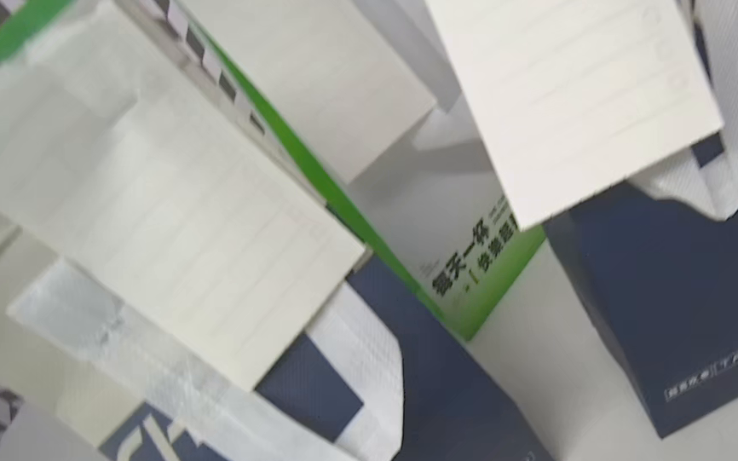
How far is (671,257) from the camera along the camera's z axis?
20.7cm

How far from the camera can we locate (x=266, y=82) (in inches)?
12.55

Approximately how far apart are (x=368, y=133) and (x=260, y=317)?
133mm

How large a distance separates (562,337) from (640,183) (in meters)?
0.177

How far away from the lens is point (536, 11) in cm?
17.8

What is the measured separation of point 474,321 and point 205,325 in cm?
23.7

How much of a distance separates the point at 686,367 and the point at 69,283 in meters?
0.240

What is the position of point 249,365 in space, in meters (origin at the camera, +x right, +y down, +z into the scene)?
(-0.042, 0.047, 0.216)

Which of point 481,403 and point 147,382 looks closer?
point 147,382

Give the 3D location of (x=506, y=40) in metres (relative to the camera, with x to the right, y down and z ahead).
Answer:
(0.044, -0.053, 0.182)

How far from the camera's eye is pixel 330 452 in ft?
0.685

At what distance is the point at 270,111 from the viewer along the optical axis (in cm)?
33.8

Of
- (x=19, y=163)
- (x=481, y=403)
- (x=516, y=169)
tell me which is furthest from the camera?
(x=481, y=403)

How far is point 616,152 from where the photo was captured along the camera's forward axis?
17.1 cm

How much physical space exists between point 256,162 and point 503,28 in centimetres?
9.5

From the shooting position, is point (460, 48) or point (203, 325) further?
point (203, 325)

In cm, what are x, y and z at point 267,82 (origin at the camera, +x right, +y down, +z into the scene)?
(-4.5, -6.5, 31.9)

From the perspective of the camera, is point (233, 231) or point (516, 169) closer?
point (516, 169)

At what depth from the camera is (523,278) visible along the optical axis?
405mm

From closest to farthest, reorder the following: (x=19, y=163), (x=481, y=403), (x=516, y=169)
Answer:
(x=516, y=169)
(x=19, y=163)
(x=481, y=403)

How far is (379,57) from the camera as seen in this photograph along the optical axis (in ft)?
1.096

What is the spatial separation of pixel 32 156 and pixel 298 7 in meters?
0.168

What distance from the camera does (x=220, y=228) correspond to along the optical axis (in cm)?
21.7
